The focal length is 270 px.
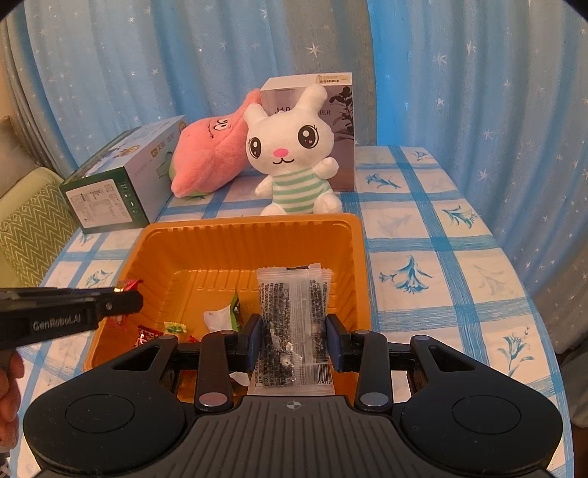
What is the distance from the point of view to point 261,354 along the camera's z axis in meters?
0.129

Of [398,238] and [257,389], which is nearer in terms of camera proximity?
[257,389]

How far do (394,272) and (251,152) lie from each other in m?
0.247

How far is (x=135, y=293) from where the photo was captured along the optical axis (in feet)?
0.635

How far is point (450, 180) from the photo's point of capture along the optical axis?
44.1cm

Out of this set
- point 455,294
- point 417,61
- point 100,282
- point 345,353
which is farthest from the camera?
point 417,61

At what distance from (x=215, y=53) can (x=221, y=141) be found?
0.321 m

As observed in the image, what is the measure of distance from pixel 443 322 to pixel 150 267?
1.157 feet

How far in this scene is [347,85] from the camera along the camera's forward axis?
1.054 feet

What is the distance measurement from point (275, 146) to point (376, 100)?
0.334m

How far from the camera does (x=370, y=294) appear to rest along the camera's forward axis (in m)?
0.301

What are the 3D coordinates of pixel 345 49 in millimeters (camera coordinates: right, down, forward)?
(102, -402, 423)

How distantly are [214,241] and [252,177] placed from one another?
0.242 meters

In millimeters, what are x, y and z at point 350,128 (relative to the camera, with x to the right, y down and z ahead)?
(84, -185, 367)

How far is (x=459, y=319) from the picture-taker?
25.9cm

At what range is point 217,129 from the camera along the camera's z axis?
1.422 feet

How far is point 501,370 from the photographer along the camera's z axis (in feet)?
0.684

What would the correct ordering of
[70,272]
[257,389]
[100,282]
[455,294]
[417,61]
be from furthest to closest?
[417,61] → [70,272] → [100,282] → [455,294] → [257,389]

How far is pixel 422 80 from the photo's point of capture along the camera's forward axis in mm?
456

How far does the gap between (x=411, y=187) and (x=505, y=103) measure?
0.321 m

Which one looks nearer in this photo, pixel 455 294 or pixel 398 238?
pixel 455 294

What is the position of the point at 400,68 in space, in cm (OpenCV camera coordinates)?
(22.9, -40.0, 45.8)

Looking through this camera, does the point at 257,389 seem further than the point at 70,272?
No
